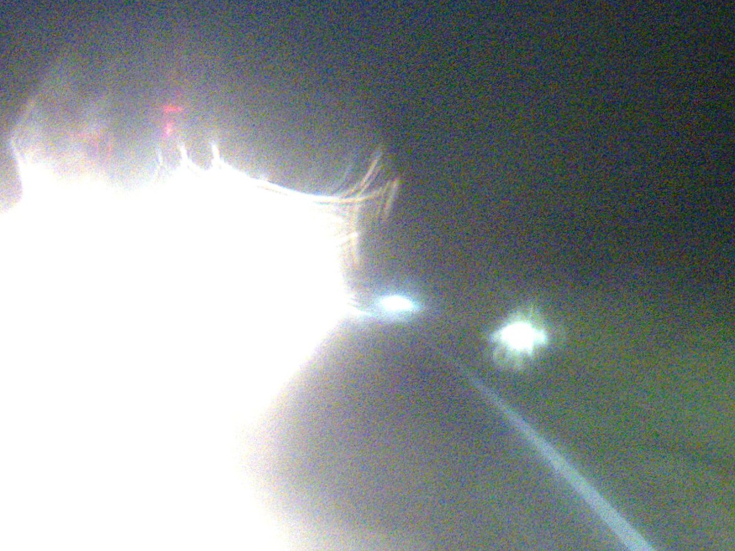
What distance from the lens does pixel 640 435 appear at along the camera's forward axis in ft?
67.0

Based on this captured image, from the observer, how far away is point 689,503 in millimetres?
14224

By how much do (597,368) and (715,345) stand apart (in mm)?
4177

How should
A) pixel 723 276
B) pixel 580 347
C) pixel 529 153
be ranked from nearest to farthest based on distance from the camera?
pixel 723 276 → pixel 580 347 → pixel 529 153

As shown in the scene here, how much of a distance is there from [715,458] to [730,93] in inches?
672

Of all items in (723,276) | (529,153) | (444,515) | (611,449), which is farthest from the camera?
(529,153)

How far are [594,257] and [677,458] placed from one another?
28631mm

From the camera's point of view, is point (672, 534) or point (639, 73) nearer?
point (672, 534)

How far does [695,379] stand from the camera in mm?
25193

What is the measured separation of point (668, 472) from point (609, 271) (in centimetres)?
2932

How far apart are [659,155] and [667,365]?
20.0 meters

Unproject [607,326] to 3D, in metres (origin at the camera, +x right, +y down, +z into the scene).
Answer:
(4.27, 0.90, 38.07)

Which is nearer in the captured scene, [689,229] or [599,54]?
[689,229]

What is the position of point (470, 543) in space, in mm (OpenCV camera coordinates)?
(579, 1498, 12014)

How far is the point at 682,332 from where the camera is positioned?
103 ft

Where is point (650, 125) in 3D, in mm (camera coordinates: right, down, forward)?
(5894, -3090, 44446)

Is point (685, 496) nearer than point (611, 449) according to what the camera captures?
Yes

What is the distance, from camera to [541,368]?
32.0 m

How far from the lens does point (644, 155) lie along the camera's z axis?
47.6 m

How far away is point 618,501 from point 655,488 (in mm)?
983

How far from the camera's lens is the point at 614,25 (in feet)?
168

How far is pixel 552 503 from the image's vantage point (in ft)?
48.4

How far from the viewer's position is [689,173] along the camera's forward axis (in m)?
41.4
